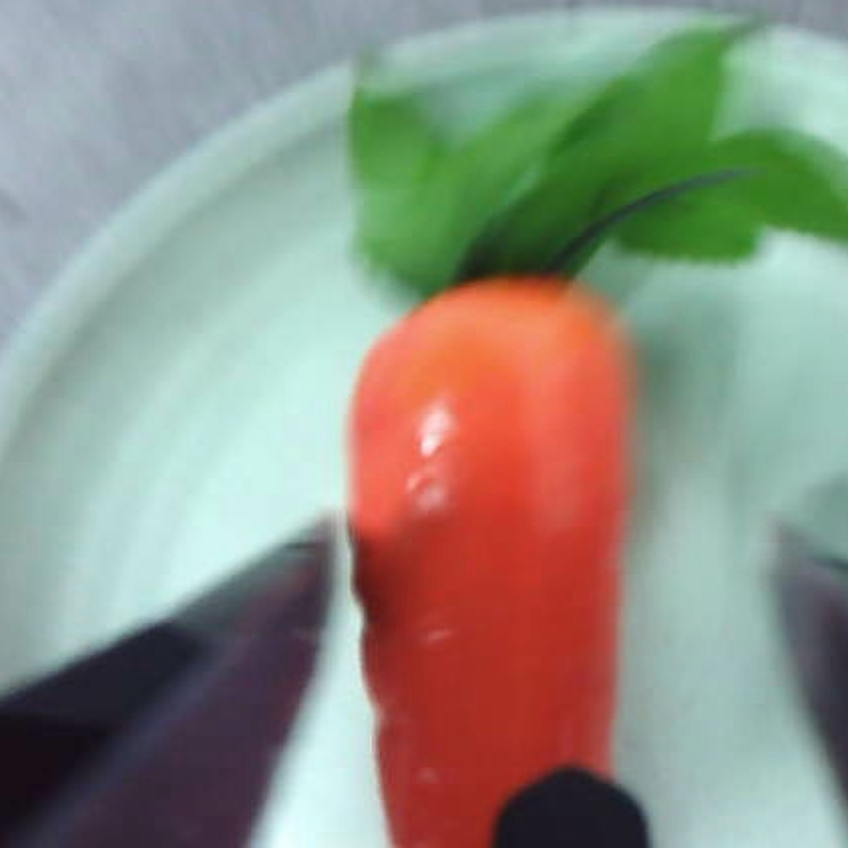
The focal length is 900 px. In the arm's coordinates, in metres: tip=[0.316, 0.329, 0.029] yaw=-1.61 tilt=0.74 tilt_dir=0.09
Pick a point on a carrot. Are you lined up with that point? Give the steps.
Carrot: at (485, 549)
Going straight down, the gripper lands at: (555, 537)
Offset right in the image ≈ -0.006 m
Offset up in the image ≈ -0.006 m
Image right, in the arm's axes = (cos(yaw), sin(yaw)) = (cos(-1.61), sin(-1.61)) = (-0.039, -0.999)
Image up, in the arm's axes = (-sin(yaw), cos(yaw)) = (0.999, -0.039)
Move = offset right · image right + offset up · image up = -0.006 · (-0.039, -0.999) + (-0.006) · (0.999, -0.039) = (-0.006, 0.006) m
Goal = tip + move = (0.316, 0.329) + (-0.006, 0.006) = (0.310, 0.335) m
Length of the move = √((-0.006)² + 0.006²) = 0.008 m
Lined up (within 0.02 m)? 0.008 < 0.02, so yes
